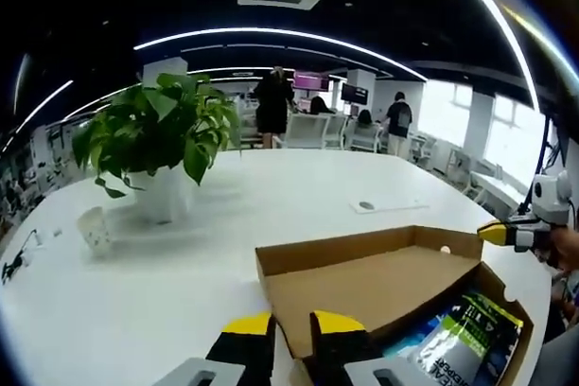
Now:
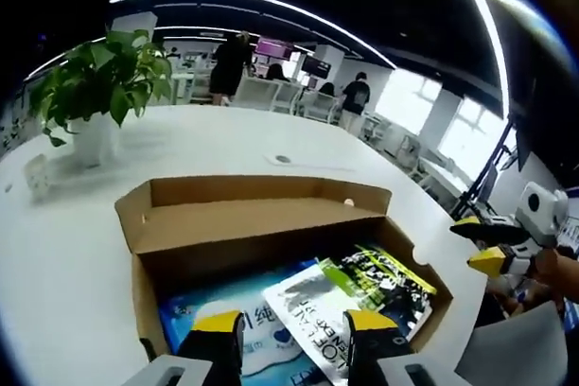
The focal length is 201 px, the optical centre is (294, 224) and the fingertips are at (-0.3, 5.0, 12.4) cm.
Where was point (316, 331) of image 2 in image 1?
[448, 380]
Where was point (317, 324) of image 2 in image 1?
[448, 375]
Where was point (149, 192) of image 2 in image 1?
[259, 263]
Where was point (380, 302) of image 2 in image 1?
[487, 344]
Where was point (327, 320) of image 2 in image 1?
[455, 370]
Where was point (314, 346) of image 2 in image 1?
out of view
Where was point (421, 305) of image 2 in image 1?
[514, 339]
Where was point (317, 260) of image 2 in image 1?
[438, 318]
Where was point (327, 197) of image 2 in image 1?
[421, 244]
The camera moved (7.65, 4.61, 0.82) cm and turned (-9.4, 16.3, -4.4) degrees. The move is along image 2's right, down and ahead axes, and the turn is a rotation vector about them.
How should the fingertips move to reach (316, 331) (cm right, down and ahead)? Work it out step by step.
Same point in image 1: (448, 380)
Lens distortion: too large to triangulate
Depth ≈ 14.3 cm
Right of the camera ≈ 1.7 cm
Down from the camera ≈ 8.6 cm
From the fingertips = (right, down, depth) - fingertips = (1.7, 8.6, 14.3) - (-0.3, 5.0, 12.4) = (2.0, 3.6, 1.9) cm
Between the fingers? no
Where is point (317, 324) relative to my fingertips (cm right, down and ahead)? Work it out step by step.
Same point in image 1: (448, 375)
Lens distortion: too large to triangulate
Depth ≈ 14.7 cm
Right of the camera ≈ 1.8 cm
Down from the camera ≈ 8.1 cm
From the fingertips = (right, down, depth) - fingertips = (1.8, 8.1, 14.7) - (-0.3, 5.0, 12.4) = (2.1, 3.1, 2.3) cm
Between the fingers? no
